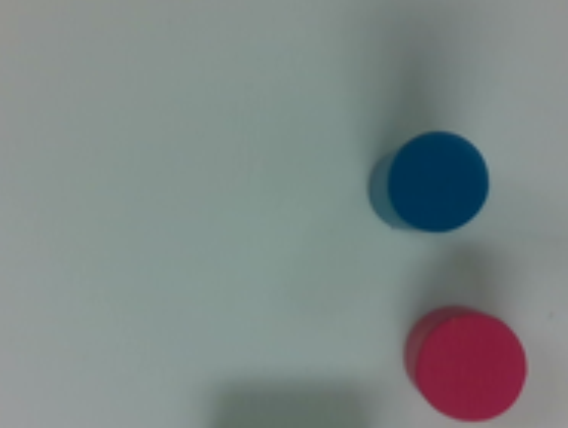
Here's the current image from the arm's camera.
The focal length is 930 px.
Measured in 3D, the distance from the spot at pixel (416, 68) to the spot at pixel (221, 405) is 13.4 cm.
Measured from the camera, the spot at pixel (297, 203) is 32.3 cm away.
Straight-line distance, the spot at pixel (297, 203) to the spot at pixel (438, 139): 7.2 cm.
